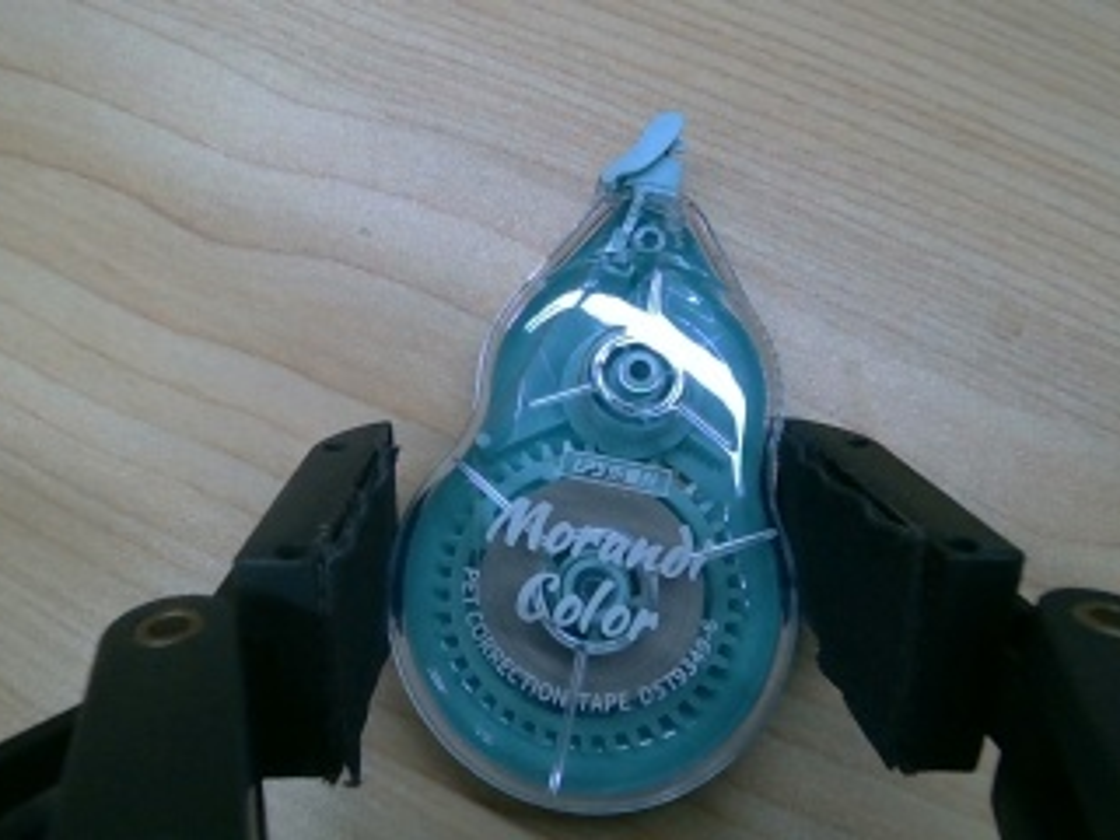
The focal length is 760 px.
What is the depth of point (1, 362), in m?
0.115
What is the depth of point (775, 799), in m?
0.102
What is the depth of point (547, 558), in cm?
8.0
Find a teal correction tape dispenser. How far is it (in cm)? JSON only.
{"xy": [596, 621], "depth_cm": 7.9}
